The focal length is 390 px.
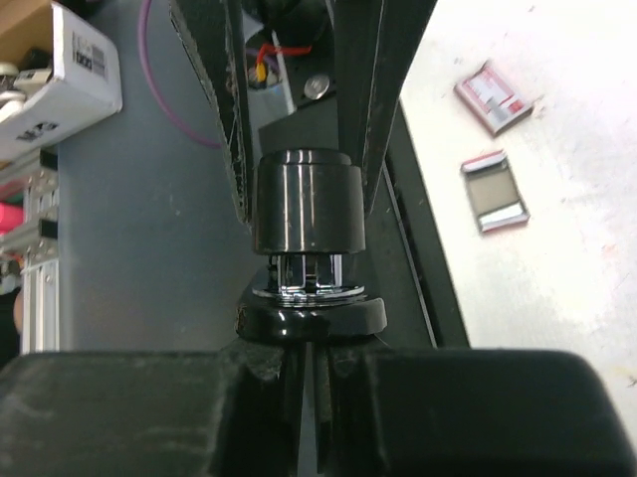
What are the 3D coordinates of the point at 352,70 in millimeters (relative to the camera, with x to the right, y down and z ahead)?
(9, -41, 95)

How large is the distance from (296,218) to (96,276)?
55.6 centimetres

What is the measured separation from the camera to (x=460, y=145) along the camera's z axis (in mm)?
377

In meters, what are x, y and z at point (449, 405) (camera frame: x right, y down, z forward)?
(0.010, 0.013, 0.031)

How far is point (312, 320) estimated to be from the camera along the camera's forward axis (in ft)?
0.280

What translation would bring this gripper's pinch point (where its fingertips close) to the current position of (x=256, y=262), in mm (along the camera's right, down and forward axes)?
(-66, 11, 300)

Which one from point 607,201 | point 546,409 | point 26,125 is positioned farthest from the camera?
point 26,125

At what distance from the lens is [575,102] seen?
34.2 centimetres

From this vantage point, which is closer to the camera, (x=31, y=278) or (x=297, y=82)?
(x=297, y=82)

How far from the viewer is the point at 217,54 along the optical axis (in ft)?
0.278

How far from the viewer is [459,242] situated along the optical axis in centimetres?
36.0

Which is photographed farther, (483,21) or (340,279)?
(483,21)

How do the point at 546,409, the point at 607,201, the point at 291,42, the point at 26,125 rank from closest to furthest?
the point at 546,409 < the point at 607,201 < the point at 291,42 < the point at 26,125

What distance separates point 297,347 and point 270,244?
0.025 m

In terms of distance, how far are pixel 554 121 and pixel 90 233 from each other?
1.964 feet

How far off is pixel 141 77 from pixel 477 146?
1.634 feet

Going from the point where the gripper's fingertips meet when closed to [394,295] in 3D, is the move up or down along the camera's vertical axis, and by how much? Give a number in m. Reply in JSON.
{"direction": "down", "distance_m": 0.038}

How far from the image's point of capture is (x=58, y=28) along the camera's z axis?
1.714 feet

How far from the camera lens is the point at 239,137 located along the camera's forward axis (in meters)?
0.098

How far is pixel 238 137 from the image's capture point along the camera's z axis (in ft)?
0.320

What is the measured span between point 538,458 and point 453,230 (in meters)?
0.355

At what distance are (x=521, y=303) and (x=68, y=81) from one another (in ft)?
1.937

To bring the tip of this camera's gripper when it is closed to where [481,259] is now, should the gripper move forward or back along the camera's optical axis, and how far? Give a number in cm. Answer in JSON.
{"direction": "forward", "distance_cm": 20.1}

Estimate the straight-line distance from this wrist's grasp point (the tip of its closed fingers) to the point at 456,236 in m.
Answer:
0.252

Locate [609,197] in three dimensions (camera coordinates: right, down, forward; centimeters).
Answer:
(24.1, -3.3, 31.8)

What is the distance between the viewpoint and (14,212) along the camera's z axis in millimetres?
649

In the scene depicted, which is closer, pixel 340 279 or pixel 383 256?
pixel 340 279
